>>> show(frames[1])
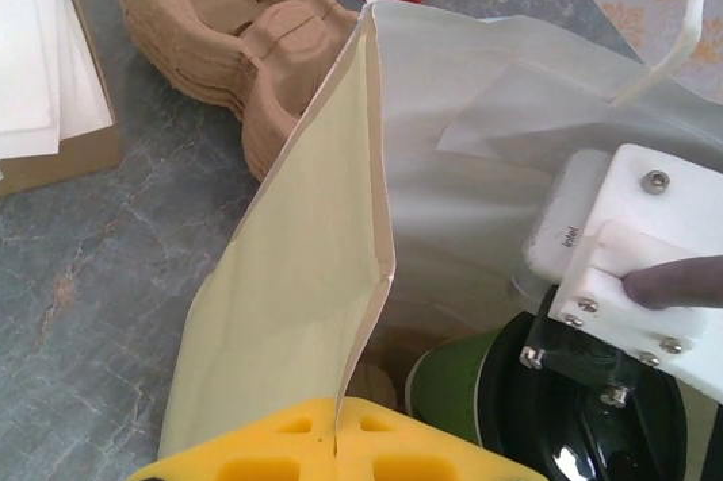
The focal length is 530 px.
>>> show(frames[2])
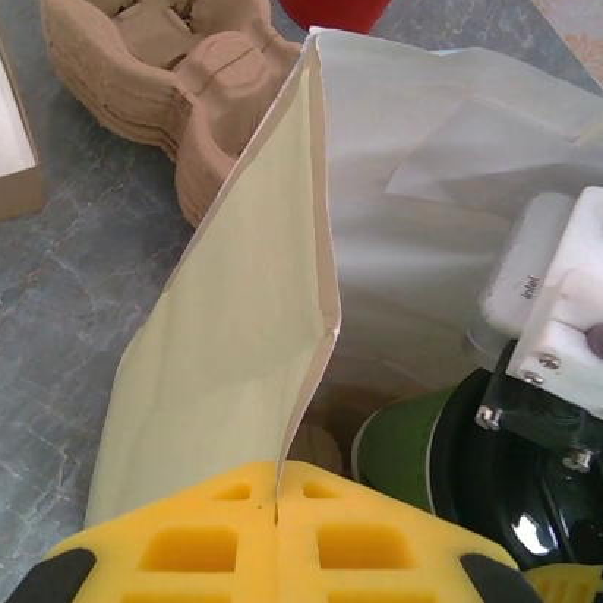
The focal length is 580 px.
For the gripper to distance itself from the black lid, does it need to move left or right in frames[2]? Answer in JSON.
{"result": "left"}
